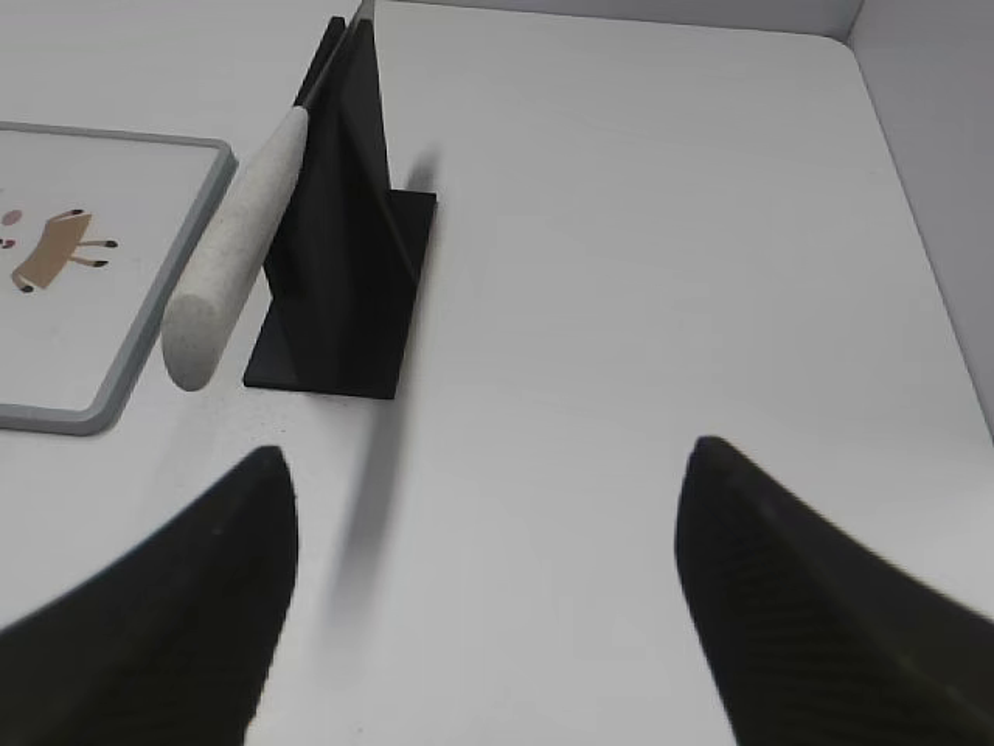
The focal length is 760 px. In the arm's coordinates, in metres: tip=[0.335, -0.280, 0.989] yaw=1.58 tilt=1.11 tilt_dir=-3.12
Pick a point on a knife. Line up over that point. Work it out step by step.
Knife: pixel (235, 250)
Going straight down, the gripper lands: below the picture
Gap right in the picture ≈ -0.083 m
Gap up in the picture ≈ 0.126 m
Picture right, in the arm's axes = (cos(yaw), sin(yaw)) = (cos(1.58), sin(1.58)) = (-0.009, 1.000)
Picture up, in the arm's axes = (-sin(yaw), cos(yaw)) = (-1.000, -0.009)
Move = gap right × picture right + gap up × picture up = -0.083 × (-0.009, 1.000) + 0.126 × (-1.000, -0.009) = (-0.125, -0.084) m
Goal = tip + move = (0.335, -0.280) + (-0.125, -0.084) = (0.210, -0.364) m
Length of the move = √((-0.125)² + (-0.084)²) = 0.151 m
Lined up before the move (within 0.02 m)? 0.151 ≥ 0.02, so no
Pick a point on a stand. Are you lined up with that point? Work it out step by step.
Stand: pixel (344, 233)
Going straight down, the gripper lands: below the picture
Gap right in the picture ≈ -0.072 m
Gap up in the picture ≈ 0.222 m
Picture right, in the arm's axes = (cos(yaw), sin(yaw)) = (cos(1.58), sin(1.58)) = (-0.009, 1.000)
Picture up, in the arm's axes = (-sin(yaw), cos(yaw)) = (-1.000, -0.009)
Move = gap right × picture right + gap up × picture up = -0.072 × (-0.009, 1.000) + 0.222 × (-1.000, -0.009) = (-0.221, -0.074) m
Goal = tip + move = (0.335, -0.280) + (-0.221, -0.074) = (0.114, -0.354) m
Length of the move = √((-0.221)² + (-0.074)²) = 0.233 m
Lined up (within 0.02 m)? 0.233 ≥ 0.02, so no
